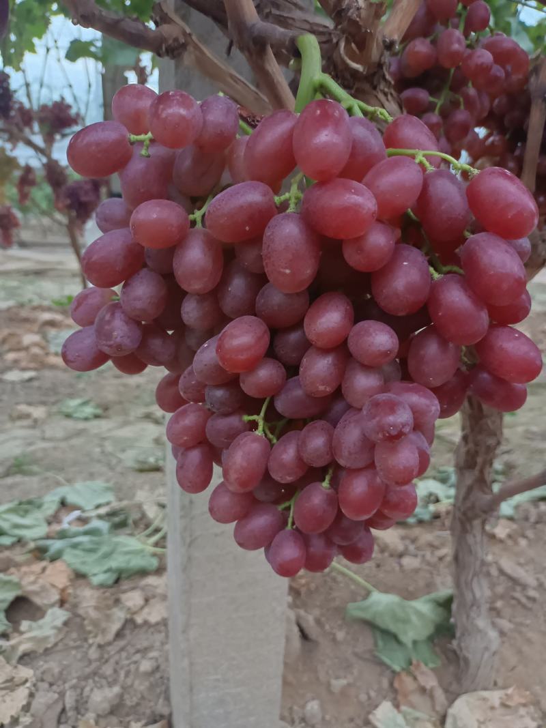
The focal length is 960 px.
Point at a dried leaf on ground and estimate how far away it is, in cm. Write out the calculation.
Position in the image: (99, 553)
Edges: (38, 542), (157, 563)
Span in pixels = √((157 − 38)² + (563 − 542)²) = 121 px
Actual span ≈ 11.1 cm
Distance from the camera = focal length × actual span / span in pixels = 960 × 11.1 / 121 = 88.1 cm
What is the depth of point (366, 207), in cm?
38.7
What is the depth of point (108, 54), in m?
0.672
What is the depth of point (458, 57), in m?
0.536
